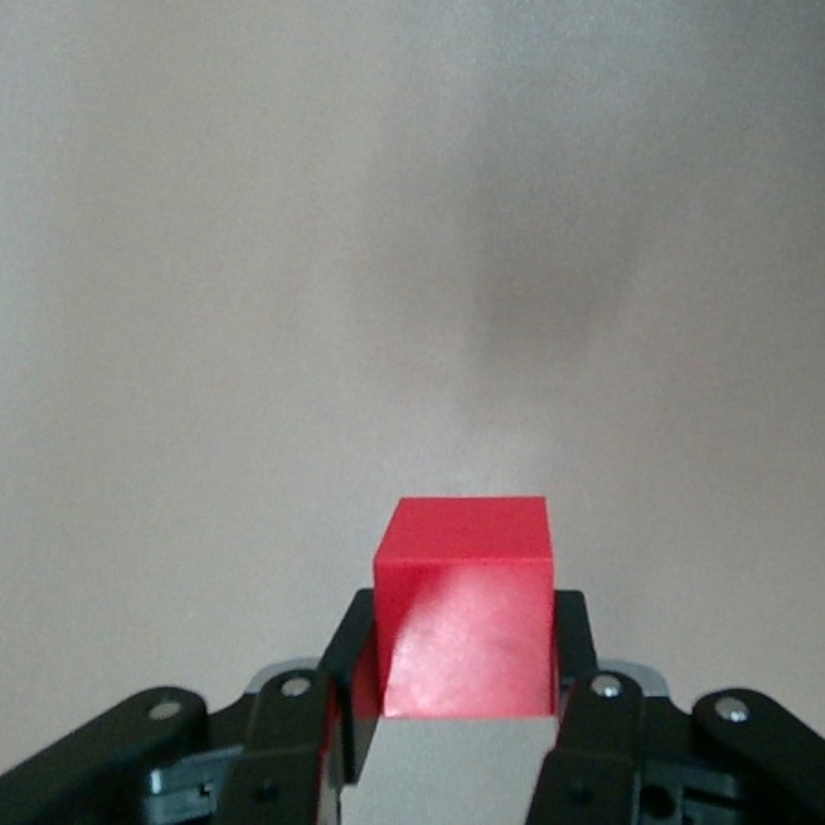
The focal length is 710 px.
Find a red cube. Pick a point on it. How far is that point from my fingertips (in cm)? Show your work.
Where the fingertips would meet: at (469, 661), depth ≈ 16.4 cm
Red cube: at (465, 607), depth ≈ 13.6 cm
Ahead = object depth - fingertip depth = 13.6 - 16.4 = -2.8 cm
Right of the fingertips ≈ 0.1 cm
Down from the fingertips ≈ -2.1 cm
Total distance = sqrt(ahead^2 + right^2 + down^2) = sqrt((-2.8)^2 + 0.1^2 + (-2.1)^2) = 3.5 cm
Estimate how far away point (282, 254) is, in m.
0.262
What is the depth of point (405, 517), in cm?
15.8
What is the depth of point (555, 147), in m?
0.252
